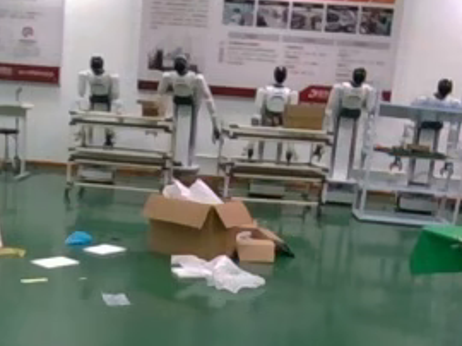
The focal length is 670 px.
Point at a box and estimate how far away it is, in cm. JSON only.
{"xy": [185, 228], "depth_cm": 453.1}
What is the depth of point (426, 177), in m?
6.31
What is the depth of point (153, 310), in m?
3.61
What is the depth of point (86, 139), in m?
7.00
